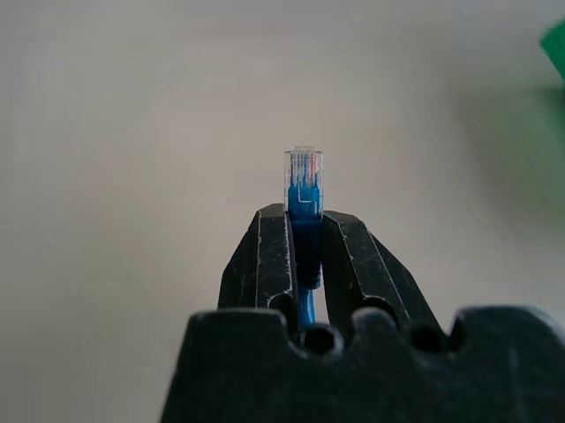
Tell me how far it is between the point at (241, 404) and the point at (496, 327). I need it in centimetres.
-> 4 centimetres
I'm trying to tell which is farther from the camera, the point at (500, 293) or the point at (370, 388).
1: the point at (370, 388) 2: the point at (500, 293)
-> 2
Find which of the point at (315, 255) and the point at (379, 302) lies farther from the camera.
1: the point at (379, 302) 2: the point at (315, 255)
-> 2
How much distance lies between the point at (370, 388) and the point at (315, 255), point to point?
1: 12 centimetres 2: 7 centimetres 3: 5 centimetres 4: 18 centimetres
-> 3
